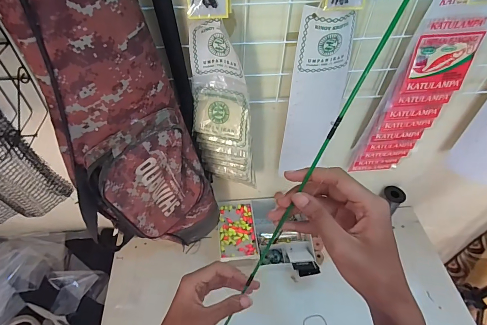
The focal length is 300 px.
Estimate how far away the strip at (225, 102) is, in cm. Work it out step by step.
Edges: (213, 19), (227, 179)
Actual size ~ 27.5 cm
Apparent size = sqrt((227 - 213)**2 + (179 - 19)**2) = 161 px
Depth = focal length * actual size / apparent size = 300 * 27.5 / 161 = 51.2 cm
